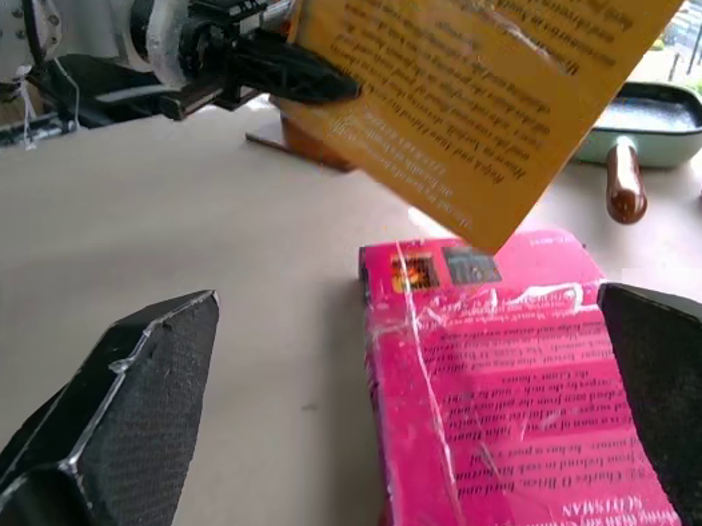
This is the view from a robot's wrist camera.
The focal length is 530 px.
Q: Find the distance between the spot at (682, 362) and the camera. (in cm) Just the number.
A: 7.5
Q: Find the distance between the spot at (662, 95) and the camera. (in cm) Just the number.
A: 57.1
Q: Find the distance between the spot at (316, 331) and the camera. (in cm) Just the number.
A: 34.1
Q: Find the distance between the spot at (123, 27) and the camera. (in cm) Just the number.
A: 29.3
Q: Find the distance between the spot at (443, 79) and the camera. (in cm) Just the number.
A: 24.6
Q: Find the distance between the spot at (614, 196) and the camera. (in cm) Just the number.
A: 40.4
